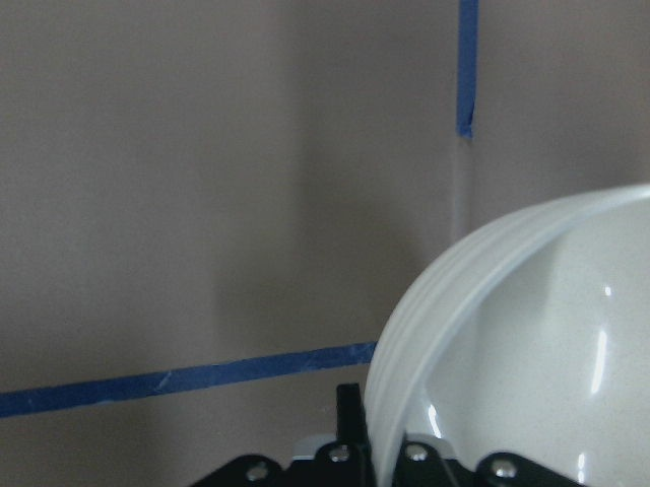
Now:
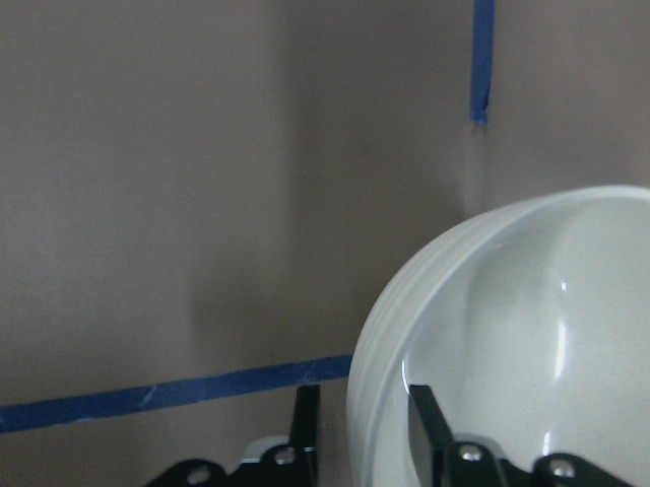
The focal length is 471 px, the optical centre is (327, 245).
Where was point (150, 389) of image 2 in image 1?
[166, 374]
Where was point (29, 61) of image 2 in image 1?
[64, 77]
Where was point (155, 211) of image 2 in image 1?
[173, 213]
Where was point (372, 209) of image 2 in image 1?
[368, 213]
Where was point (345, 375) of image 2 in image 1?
[343, 366]
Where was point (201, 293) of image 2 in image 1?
[213, 288]
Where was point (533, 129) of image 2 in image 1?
[515, 141]
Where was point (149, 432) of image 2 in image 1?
[164, 415]
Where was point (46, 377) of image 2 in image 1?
[72, 363]
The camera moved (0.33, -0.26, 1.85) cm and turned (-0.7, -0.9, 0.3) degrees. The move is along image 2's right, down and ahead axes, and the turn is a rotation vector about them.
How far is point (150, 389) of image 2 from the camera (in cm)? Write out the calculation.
Match in image 1: (166, 374)
Lens distortion: small
With the camera's turn undone = (166, 374) rotated by (0.7, 0.9, -0.3) degrees = (175, 368)
Shift in x = 175 - 150 = 25 px
Pixels from centre = 175 - 327 = -152 px
Depth = (focal length · move right - pixels from centre · move ahead) / shift = (471 · 0.33 - (-152) · 1.85) / 25 = (155.43 - (-281.2)) / 25 = 436.63 / 25 = 17.5 cm
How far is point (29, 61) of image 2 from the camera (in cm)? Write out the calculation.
Match in image 1: (64, 77)
Lens distortion: small
With the camera's turn undone = (64, 77) rotated by (0.7, 0.9, -0.3) degrees = (72, 73)
Shift in x = 72 - 29 = 43 px
Pixels from centre = 72 - 327 = -255 px
Depth = (focal length · move right - pixels from centre · move ahead) / shift = (471 · 0.33 - (-255) · 1.85) / 43 = (155.43 - (-471.75)) / 43 = 627.18 / 43 = 14.6 cm
